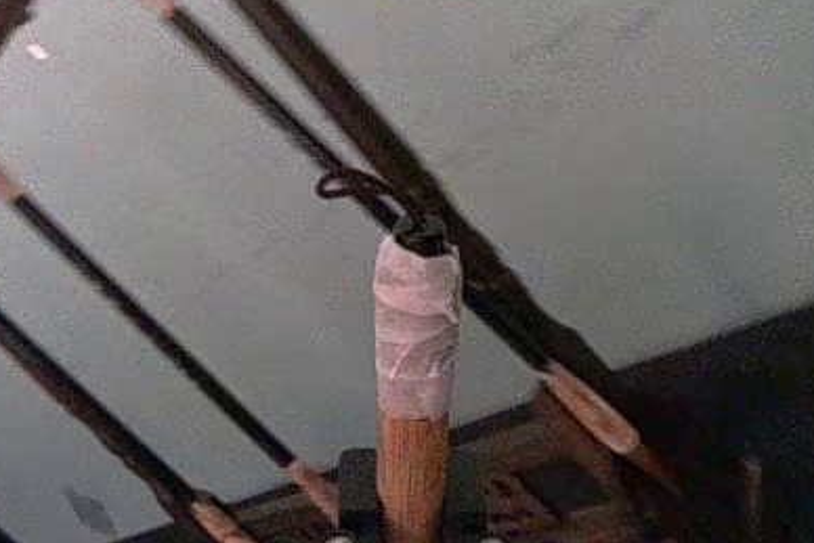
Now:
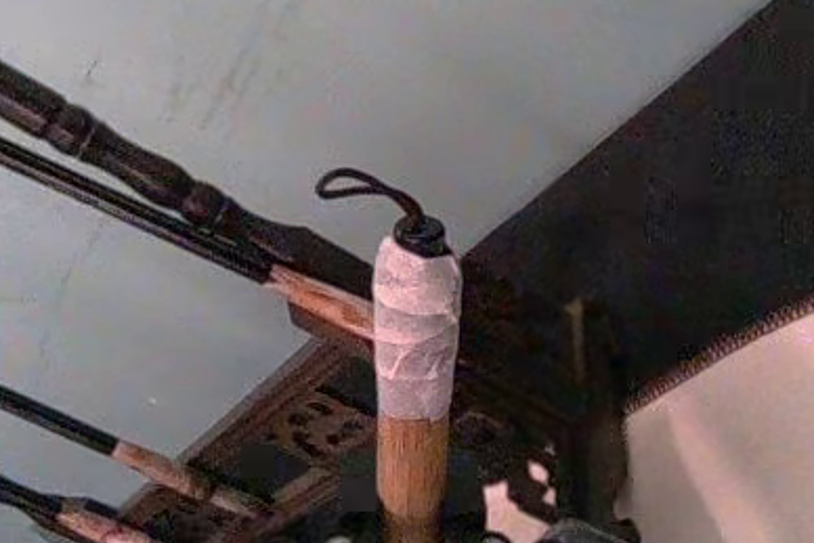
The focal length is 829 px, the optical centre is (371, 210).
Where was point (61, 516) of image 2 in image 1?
[194, 505]
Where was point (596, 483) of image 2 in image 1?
out of view
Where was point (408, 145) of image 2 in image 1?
[595, 260]
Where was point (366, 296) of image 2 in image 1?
[617, 408]
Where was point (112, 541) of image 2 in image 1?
out of view
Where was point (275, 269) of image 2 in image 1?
[552, 363]
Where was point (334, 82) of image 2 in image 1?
[552, 186]
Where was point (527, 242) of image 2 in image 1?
[685, 383]
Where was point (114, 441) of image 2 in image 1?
[290, 456]
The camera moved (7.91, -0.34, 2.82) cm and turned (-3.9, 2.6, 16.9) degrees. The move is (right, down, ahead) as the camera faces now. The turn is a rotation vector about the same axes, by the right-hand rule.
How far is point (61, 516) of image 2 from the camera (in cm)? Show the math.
In image 1: (194, 505)
Lens distortion: small
With the camera's turn undone = (194, 505) rotated by (3.9, -2.6, -16.9) degrees = (244, 489)
Disparity in x = 244 - 61 = 183 px
Pixels from centre = 244 - 371 = -127 px
Depth = (focal length × move right - pixels from centre × move ahead) / disparity = (829 × 7.91 - (-127) × 2.82) / 183 = (6557.39 - (-358.14)) / 183 = 6915.53 / 183 = 37.8 cm
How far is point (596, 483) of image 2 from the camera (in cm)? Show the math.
In image 1: out of view, so can't triangulate
Depth by eye ≈ 25.6 cm
